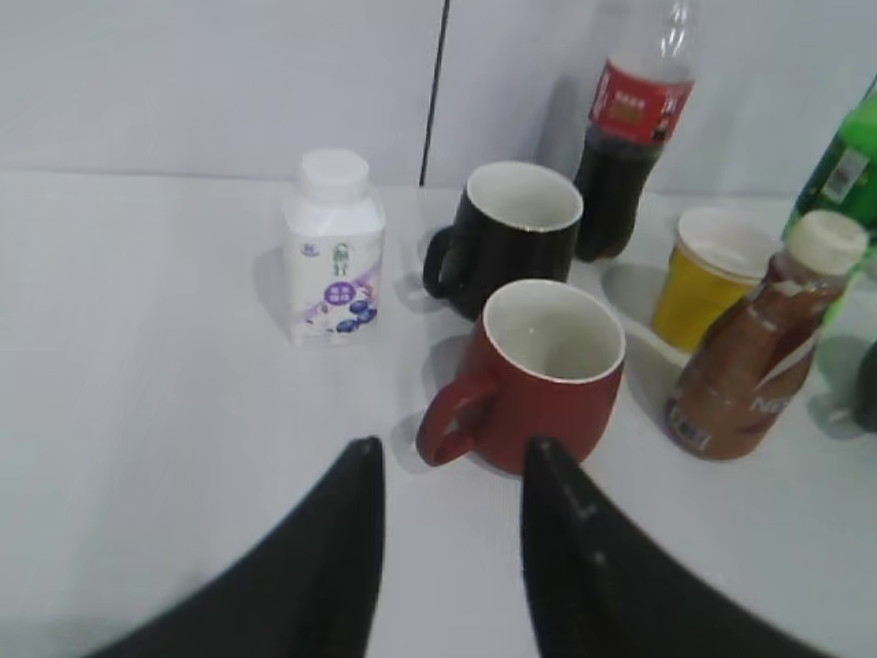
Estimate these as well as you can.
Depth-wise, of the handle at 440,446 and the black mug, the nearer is the handle.
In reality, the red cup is 84 mm wide.
